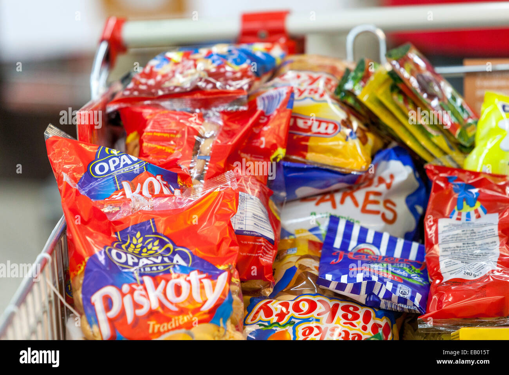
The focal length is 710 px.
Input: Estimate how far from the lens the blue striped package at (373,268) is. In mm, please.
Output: 809 millimetres.
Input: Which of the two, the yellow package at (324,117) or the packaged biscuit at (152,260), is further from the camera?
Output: The yellow package.
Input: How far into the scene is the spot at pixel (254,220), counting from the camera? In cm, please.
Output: 80.4 centimetres.
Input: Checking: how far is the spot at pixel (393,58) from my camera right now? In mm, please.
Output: 924 millimetres.
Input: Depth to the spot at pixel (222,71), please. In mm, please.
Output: 935 millimetres.
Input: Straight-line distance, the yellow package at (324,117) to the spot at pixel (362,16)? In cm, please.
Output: 19.7 centimetres.
